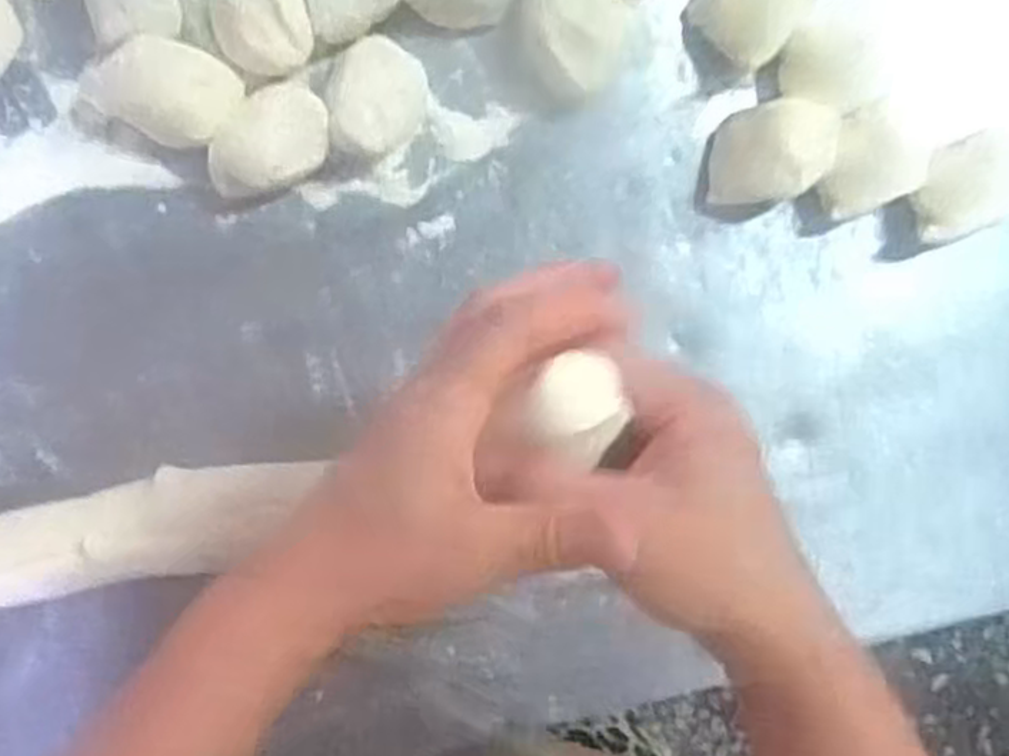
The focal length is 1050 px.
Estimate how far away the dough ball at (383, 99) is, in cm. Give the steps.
Endpoints: (375, 34), (375, 162)
Physical span ≈ 5.8 cm
Apparent span = 162 - 34 = 128 px
Depth = focal length * physical span / apparent span = 1050 * 5.8 / 128 = 47.6 cm
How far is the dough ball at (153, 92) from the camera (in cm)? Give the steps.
Endpoints: (101, 57), (225, 122)
Physical span ≈ 6.3 cm
Apparent span = sqrt((225 - 101)^2 + (122 - 57)^2) = 140 px
Depth = focal length * physical span / apparent span = 1050 * 6.3 / 140 = 47.2 cm
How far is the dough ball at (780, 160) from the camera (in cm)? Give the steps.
Endpoints: (706, 154), (837, 154)
Physical span ≈ 6.2 cm
Apparent span = 837 - 706 = 131 px
Depth = focal length * physical span / apparent span = 1050 * 6.2 / 131 = 49.7 cm
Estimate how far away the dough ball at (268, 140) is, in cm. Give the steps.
Endpoints: (206, 148), (329, 148)
Physical span ≈ 5.5 cm
Apparent span = 329 - 206 = 123 px
Depth = focal length * physical span / apparent span = 1050 * 5.5 / 123 = 47.0 cm
